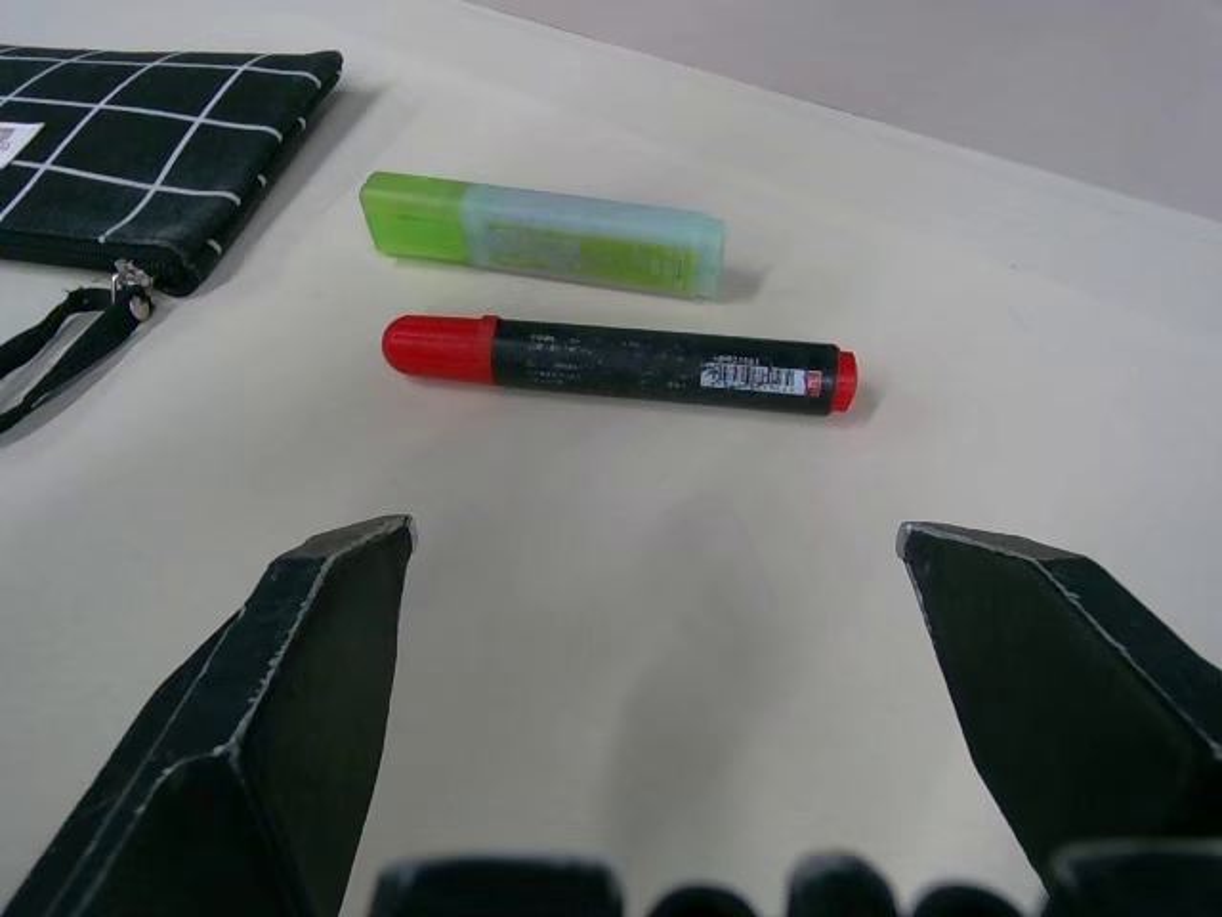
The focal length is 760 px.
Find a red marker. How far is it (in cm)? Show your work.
Pixel: (795, 377)
Edges: (384, 339), (855, 382)
Apparent size = sqrt((855 - 384)**2 + (382 - 339)**2) = 473 px
True size ~ 12.7 cm
Depth = focal length * true size / apparent size = 760 * 12.7 / 473 = 20.4 cm
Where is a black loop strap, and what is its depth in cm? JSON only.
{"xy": [121, 316], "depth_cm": 22.6}
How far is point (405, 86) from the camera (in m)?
0.321
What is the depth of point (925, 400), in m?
0.210
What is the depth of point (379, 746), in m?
0.083
